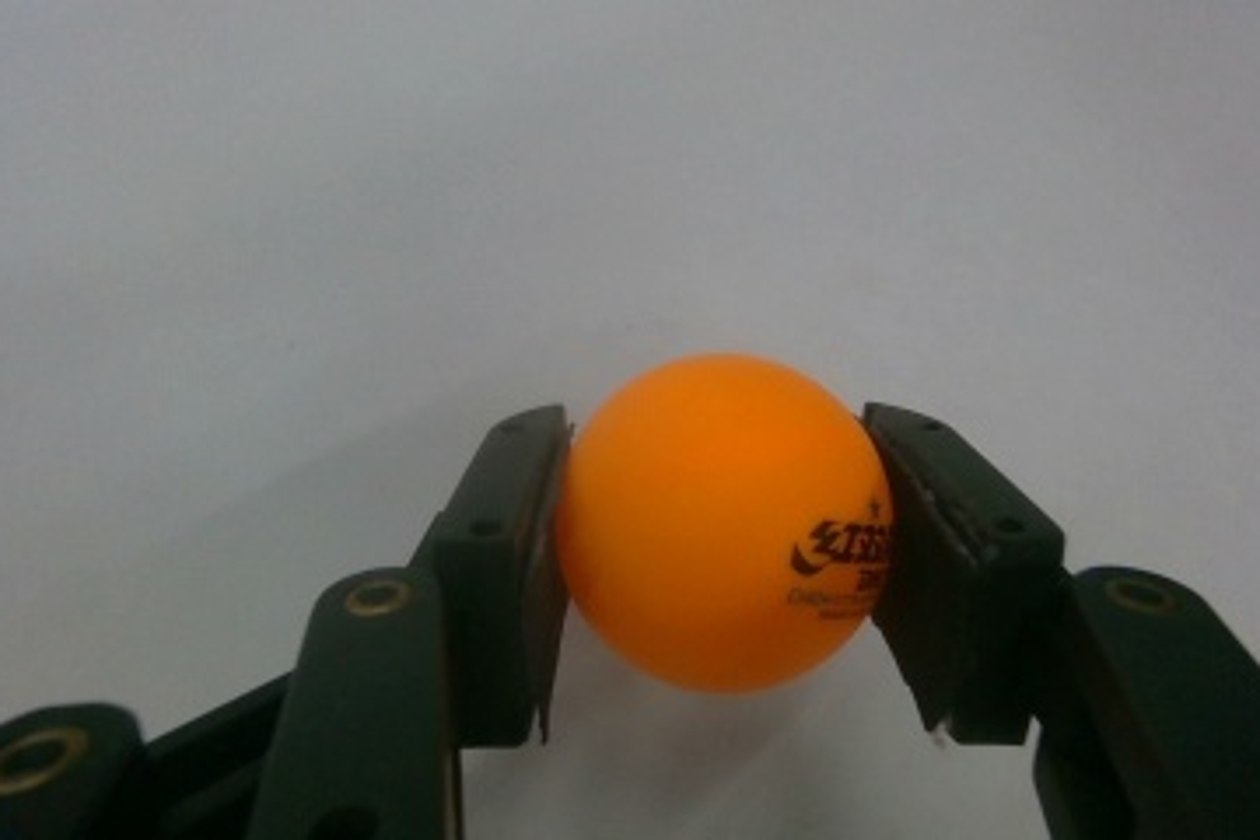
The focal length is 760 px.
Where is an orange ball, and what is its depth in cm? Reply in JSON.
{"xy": [726, 505], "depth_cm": 6.7}
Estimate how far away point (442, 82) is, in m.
0.168
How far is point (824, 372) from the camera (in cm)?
15.3
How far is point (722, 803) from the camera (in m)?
0.116
